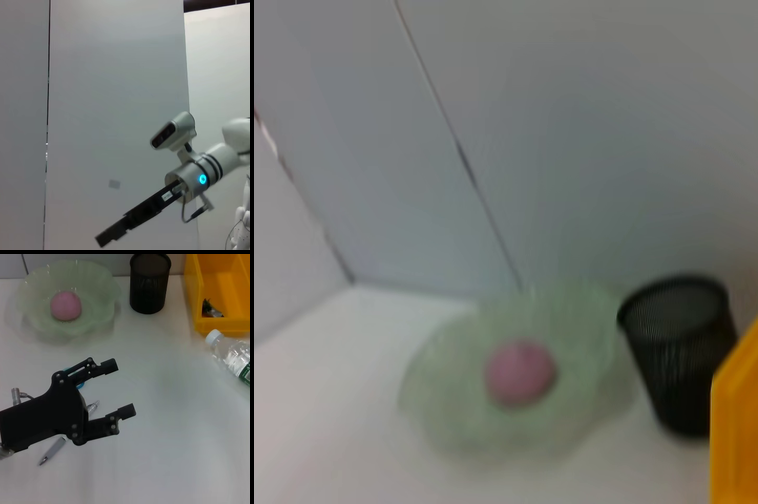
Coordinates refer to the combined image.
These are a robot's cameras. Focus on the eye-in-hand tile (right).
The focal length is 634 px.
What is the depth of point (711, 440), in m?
0.36
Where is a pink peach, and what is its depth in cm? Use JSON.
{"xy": [520, 374], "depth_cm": 56.5}
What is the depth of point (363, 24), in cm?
63.3
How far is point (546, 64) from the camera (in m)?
0.52
